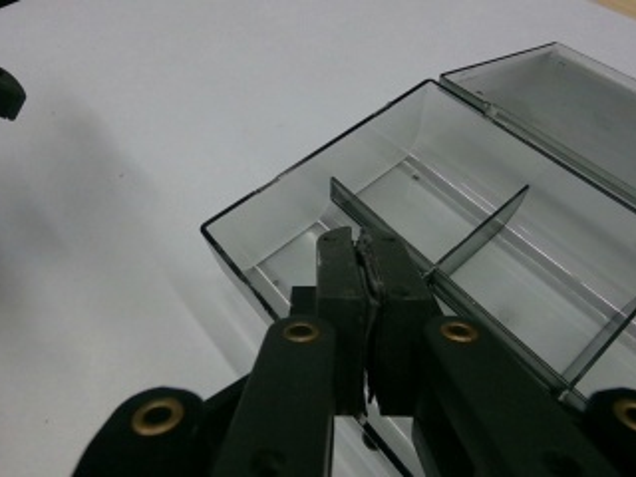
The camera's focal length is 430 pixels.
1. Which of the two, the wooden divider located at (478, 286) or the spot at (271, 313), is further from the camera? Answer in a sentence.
I can't spot any wooden divider.
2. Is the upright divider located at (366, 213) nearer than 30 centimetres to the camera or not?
Yes.
